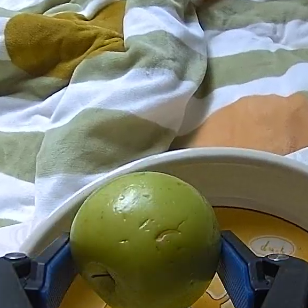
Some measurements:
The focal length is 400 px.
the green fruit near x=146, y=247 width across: 0.048 m
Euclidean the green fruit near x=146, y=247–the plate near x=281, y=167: 0.093 m
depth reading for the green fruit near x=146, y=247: 0.117 m
